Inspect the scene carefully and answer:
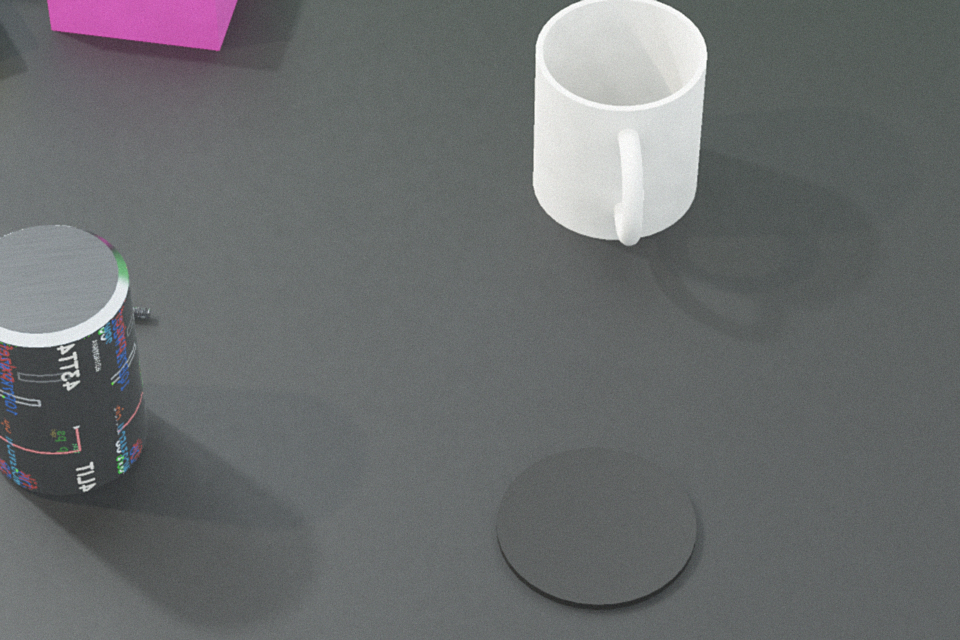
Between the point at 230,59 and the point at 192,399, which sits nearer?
the point at 192,399

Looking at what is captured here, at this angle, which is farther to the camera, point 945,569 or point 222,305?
point 222,305

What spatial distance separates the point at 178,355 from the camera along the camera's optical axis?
139.9 centimetres

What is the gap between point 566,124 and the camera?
4.613ft

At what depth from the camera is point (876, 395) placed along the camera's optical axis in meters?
1.38

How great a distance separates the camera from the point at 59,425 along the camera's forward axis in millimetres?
1299

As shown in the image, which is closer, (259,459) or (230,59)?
(259,459)

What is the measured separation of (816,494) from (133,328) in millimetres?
322

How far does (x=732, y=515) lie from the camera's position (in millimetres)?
1333

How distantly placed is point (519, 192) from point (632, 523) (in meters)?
0.22

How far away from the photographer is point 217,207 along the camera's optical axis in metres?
1.47

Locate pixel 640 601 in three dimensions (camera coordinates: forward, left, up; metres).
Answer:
(1.299, -0.072, -0.126)

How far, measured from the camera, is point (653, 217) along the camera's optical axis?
1445 millimetres

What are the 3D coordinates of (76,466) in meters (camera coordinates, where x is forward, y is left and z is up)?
(1.321, 0.183, -0.067)

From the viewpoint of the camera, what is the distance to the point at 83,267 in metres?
1.29

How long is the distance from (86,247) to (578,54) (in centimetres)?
29.6

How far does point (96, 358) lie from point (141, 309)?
13.5cm

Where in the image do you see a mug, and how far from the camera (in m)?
(618, 147), 1.404 m
